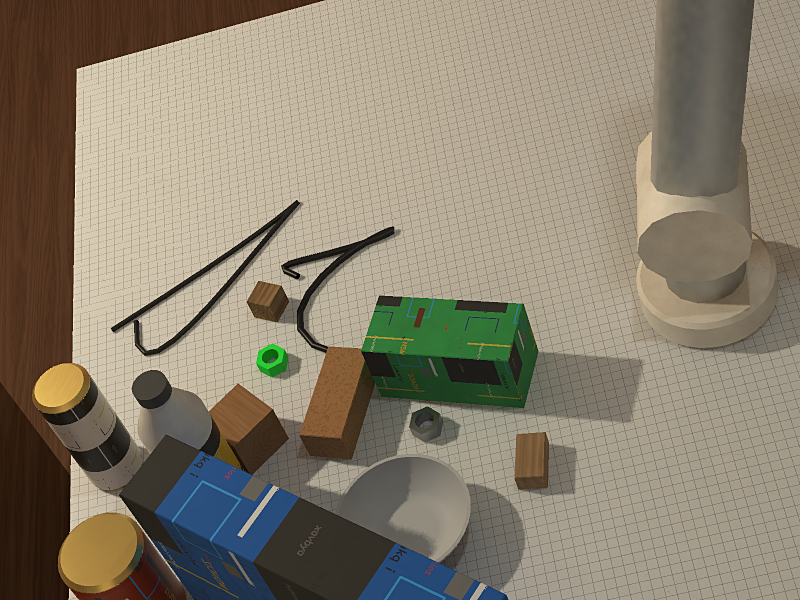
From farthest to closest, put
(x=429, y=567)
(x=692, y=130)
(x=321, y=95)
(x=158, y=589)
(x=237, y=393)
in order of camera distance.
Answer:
(x=321, y=95)
(x=237, y=393)
(x=158, y=589)
(x=692, y=130)
(x=429, y=567)

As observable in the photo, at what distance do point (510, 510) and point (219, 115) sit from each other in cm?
61.4

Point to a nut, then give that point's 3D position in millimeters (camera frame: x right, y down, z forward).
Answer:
[427,431], at (24, 115, 1466)

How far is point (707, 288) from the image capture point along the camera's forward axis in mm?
1435

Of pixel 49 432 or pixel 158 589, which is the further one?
pixel 49 432

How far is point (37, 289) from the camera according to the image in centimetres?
283.4

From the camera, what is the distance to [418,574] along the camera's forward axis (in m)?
1.16

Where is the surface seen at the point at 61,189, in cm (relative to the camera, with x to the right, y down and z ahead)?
(-59.9, -19.6, 297.2)

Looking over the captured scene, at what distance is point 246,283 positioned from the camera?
5.398 ft

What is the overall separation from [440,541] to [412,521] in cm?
3.3

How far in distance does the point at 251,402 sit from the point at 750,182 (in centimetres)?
50.6

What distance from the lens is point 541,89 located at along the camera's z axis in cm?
170.8

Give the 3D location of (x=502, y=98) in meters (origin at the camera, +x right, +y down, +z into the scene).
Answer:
(0.105, -0.206, 1.714)

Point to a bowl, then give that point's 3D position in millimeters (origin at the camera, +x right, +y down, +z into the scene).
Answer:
(410, 503), at (9, 174, 1437)

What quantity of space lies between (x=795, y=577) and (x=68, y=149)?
79.01 inches

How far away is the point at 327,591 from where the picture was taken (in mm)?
1170

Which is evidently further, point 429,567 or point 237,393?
point 237,393

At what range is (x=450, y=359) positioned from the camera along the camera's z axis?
4.719 feet

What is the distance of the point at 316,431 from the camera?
4.819ft
